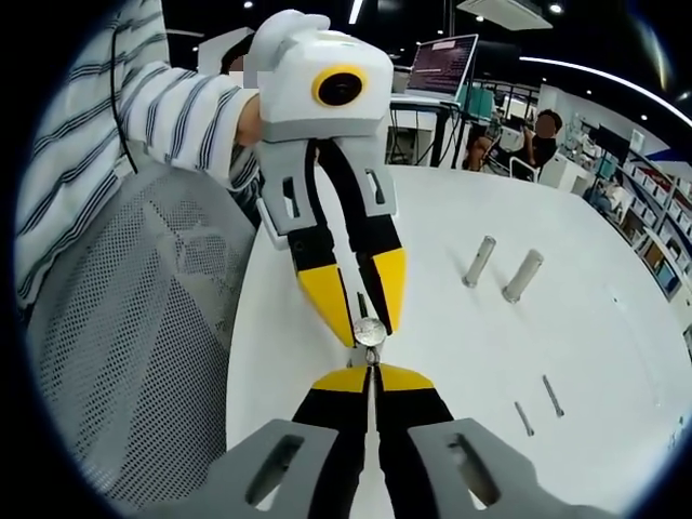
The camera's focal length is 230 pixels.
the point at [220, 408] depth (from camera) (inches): 6.3
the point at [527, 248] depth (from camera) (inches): 11.8
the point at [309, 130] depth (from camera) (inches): 4.5
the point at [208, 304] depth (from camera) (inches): 7.9
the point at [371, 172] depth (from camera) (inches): 5.4
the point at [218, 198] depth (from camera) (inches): 9.9
